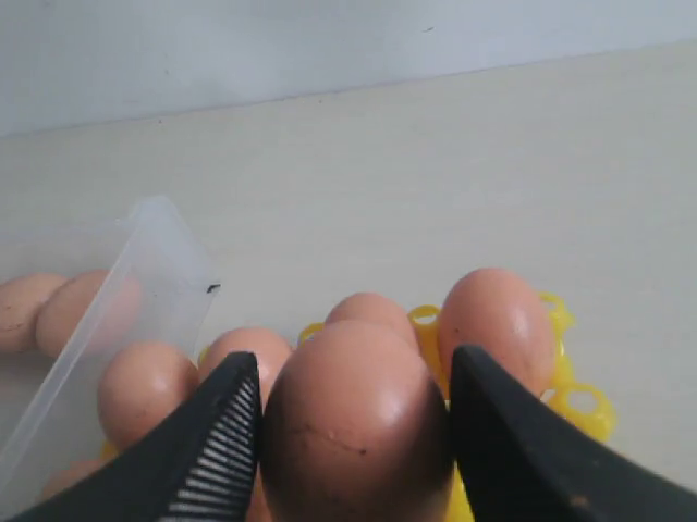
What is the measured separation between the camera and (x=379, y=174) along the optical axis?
38.7 centimetres

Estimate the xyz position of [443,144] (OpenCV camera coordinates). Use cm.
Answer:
(7.1, -7.1, 39.5)

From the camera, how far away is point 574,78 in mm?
414

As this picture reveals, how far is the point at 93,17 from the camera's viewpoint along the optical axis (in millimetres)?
472

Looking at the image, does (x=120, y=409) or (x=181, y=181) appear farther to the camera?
(x=181, y=181)

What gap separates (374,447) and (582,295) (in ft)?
0.68

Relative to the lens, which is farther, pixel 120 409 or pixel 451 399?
pixel 120 409

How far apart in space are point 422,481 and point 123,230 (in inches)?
9.58

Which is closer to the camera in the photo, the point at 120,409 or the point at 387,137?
the point at 120,409

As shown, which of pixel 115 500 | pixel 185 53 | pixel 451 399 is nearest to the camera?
pixel 115 500

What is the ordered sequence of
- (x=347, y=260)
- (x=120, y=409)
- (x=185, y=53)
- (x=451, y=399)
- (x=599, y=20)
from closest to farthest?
(x=451, y=399), (x=120, y=409), (x=347, y=260), (x=599, y=20), (x=185, y=53)

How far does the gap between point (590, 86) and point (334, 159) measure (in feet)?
0.65

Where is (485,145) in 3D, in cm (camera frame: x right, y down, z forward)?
(9.8, -6.8, 38.2)

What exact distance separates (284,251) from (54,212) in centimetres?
23.1

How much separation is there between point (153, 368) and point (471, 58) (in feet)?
1.17

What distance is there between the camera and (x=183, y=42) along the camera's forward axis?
475 mm

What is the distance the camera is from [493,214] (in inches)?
12.98

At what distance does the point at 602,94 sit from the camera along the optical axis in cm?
39.1

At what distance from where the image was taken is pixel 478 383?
9.8 centimetres

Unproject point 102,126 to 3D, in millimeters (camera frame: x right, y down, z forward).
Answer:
(-249, -117, 552)

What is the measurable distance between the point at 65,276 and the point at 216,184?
134 millimetres

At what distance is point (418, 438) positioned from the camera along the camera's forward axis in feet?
0.35

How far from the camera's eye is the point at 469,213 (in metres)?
0.34
